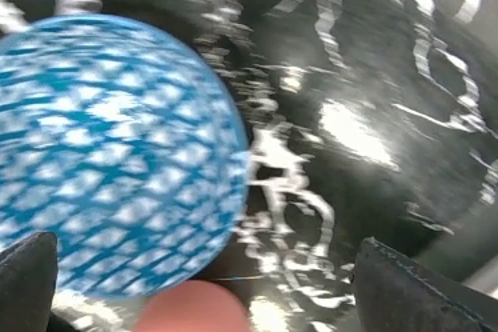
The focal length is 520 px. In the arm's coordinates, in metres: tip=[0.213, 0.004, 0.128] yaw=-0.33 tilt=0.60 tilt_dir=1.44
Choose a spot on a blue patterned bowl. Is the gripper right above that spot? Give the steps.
Blue patterned bowl: at (96, 132)
Spot straight below the gripper: (234, 157)
Error right in the image ≈ -0.064 m
Error up in the image ≈ 0.014 m
Image right, in the arm's axes = (cos(yaw), sin(yaw)) = (cos(-0.33), sin(-0.33)) = (0.946, -0.324)
Image up, in the arm's axes = (-sin(yaw), cos(yaw)) = (0.324, 0.946)
Move = error right × image right + error up × image up = -0.064 × (0.946, -0.324) + 0.014 × (0.324, 0.946) = (-0.056, 0.034) m
Goal = tip + move = (0.213, 0.004) + (-0.056, 0.034) = (0.157, 0.038) m
Distance to move = √((-0.056)² + 0.034²) = 0.066 m
Lined up (within 0.02 m)? 0.066 ≥ 0.02, so no
